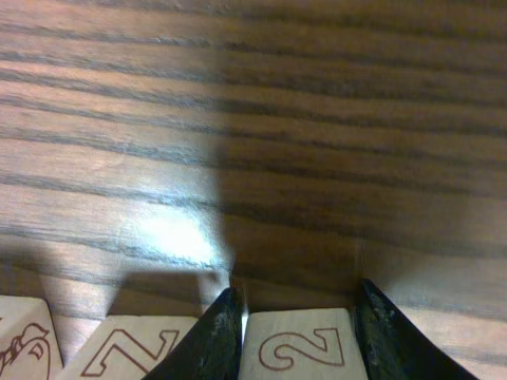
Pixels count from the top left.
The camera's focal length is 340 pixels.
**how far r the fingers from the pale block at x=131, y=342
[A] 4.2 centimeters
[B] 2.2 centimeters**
A

